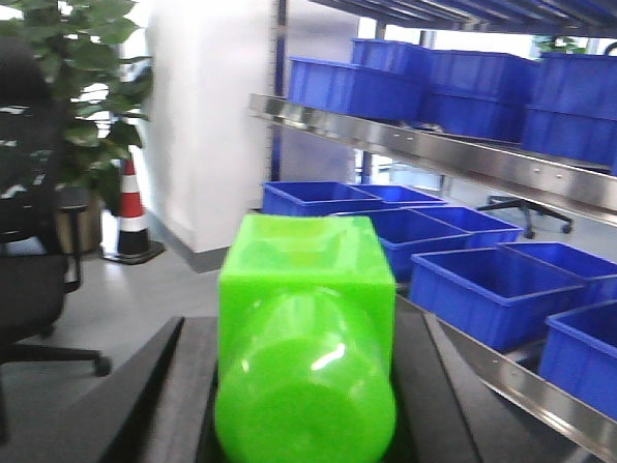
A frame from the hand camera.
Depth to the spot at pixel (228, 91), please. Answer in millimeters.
2184 mm, roughly.
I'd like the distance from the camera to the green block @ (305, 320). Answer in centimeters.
Approximately 8.2 cm.
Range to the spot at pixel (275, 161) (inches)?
92.8 in.
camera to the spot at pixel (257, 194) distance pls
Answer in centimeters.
I'd say 244.8 cm.
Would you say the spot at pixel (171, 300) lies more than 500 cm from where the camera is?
No.
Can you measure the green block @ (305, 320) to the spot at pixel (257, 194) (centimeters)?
It comes to 238.6 cm.
